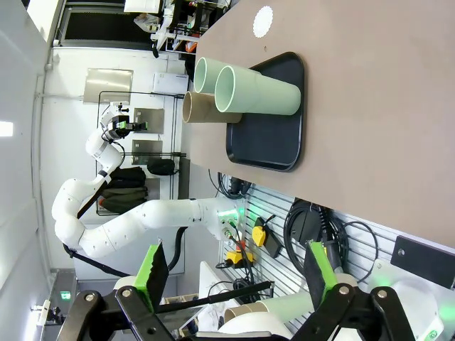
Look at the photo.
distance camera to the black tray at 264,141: 61.6 centimeters
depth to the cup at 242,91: 42.4 centimeters
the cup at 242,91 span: 17.1 centimeters
